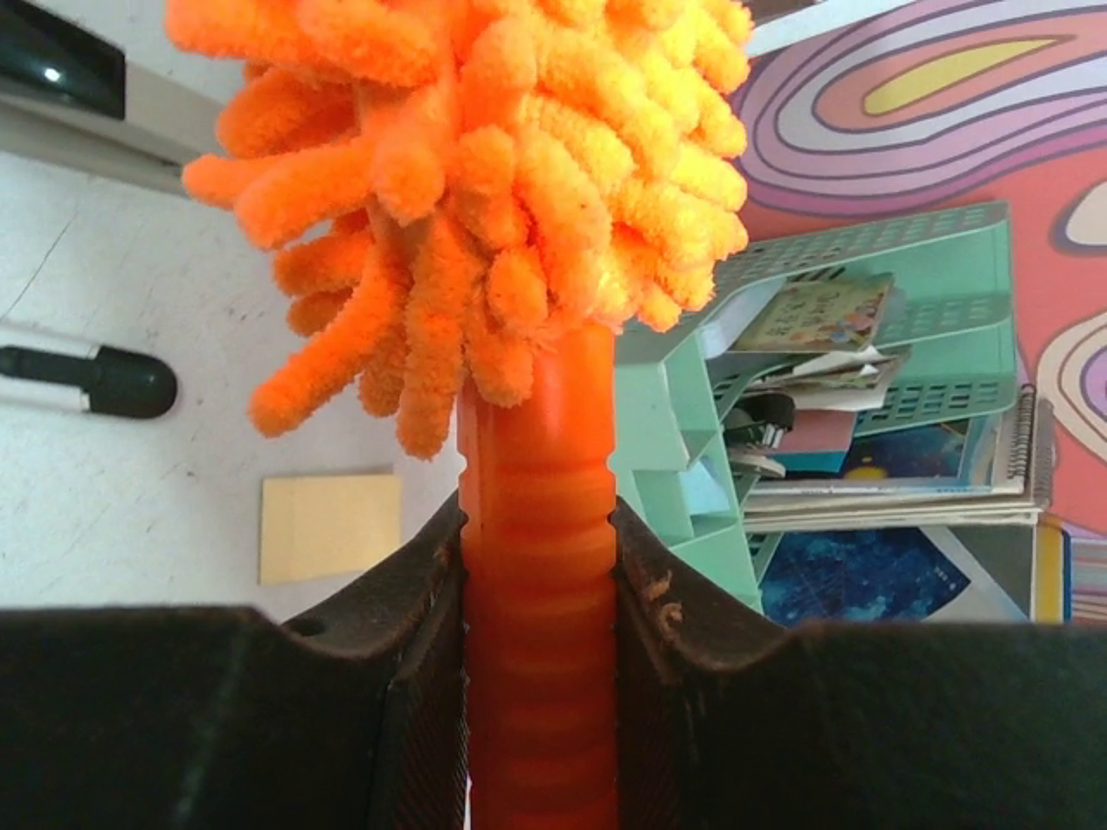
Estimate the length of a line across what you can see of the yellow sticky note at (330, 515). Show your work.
Real size ≈ 5.1 cm
Edge pixels: (330, 476), (330, 574)
Size in the image = 574 − 476 = 98 px
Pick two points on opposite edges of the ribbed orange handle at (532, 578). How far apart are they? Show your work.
Real size ≈ 2.1 cm
Edge pixels: (469, 579), (609, 577)
Size in the image = √((609 − 469)² + (579 − 577)²) = 140 px
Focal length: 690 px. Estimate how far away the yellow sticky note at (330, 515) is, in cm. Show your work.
Depth = focal length × real size ÷ size in the image = 690 × 5.1 ÷ 98 = 35.9 cm
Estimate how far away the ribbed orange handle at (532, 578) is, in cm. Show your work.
Depth = focal length × real size ÷ size in the image = 690 × 2.1 ÷ 140 = 10.3 cm
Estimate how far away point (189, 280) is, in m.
0.30
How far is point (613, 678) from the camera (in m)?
0.10
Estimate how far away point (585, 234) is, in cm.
8.2
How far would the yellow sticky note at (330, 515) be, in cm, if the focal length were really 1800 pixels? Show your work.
Depth = focal length × real size ÷ size in the image = 1800 × 5.1 ÷ 98 = 93.7 cm
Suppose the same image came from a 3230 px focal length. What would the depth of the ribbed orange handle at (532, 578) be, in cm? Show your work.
Depth = focal length × real size ÷ size in the image = 3230 × 2.1 ÷ 140 = 48.5 cm
